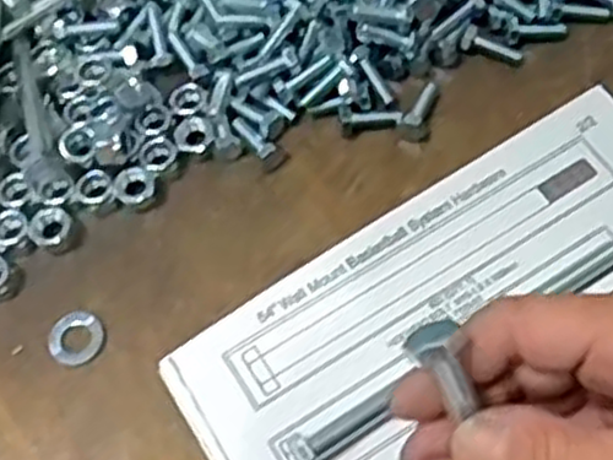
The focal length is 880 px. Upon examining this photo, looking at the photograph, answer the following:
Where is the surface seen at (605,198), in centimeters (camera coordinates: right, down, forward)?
(12.8, -1.4, 37.1)

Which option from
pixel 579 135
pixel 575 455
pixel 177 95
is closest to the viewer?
pixel 575 455

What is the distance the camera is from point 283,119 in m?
0.420

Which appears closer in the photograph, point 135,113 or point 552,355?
point 552,355

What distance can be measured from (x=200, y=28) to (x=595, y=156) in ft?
0.652

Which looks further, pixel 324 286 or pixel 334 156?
pixel 334 156

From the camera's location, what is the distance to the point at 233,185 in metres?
0.415

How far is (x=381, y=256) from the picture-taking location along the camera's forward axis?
369mm

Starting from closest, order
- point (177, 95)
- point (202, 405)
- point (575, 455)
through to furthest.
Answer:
point (575, 455) → point (202, 405) → point (177, 95)

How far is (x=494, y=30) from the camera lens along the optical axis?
17.09 inches

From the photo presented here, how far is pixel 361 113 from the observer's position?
416mm

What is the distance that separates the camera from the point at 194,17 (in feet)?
1.444

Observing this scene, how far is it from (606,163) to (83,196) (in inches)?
9.21

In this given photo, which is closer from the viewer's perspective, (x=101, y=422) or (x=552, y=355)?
(x=552, y=355)

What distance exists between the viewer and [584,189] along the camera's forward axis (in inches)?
14.71

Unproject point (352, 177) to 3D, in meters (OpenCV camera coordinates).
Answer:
(0.021, -0.024, 0.410)

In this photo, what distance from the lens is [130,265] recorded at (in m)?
0.402

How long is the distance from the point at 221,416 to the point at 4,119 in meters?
0.185

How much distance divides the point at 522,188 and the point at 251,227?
123 millimetres

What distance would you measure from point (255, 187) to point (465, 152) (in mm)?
100

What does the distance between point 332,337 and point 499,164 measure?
106mm

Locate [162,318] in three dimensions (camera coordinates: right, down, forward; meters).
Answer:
(-0.063, 0.039, 0.390)

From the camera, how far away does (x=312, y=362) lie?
35.3 centimetres
